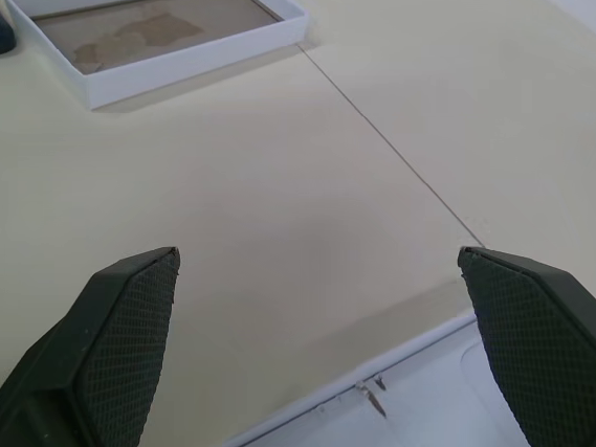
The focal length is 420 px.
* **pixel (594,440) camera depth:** 6.1 cm
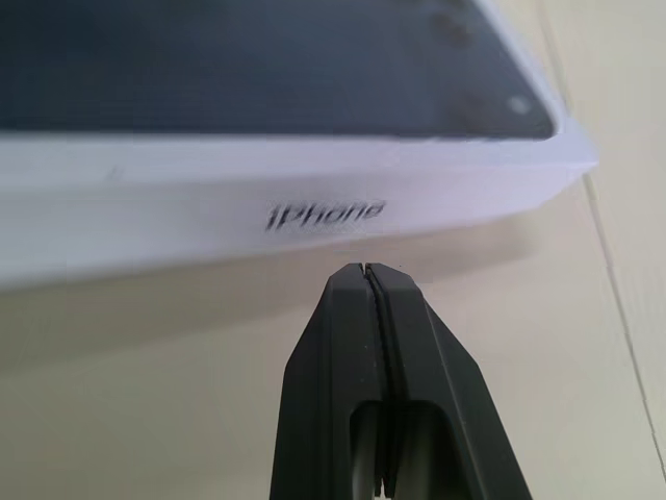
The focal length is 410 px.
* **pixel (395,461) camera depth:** 6.5 cm
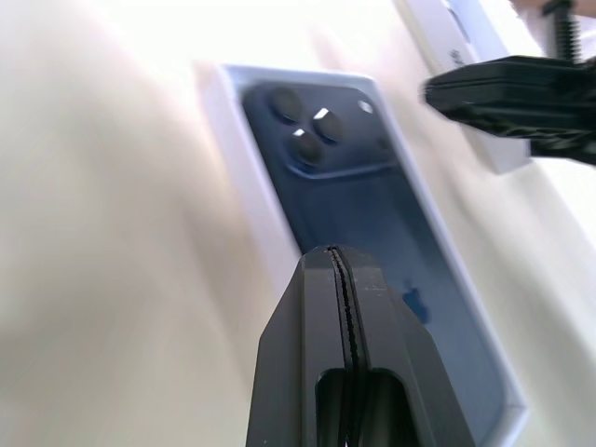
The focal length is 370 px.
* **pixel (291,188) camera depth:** 13.7 cm
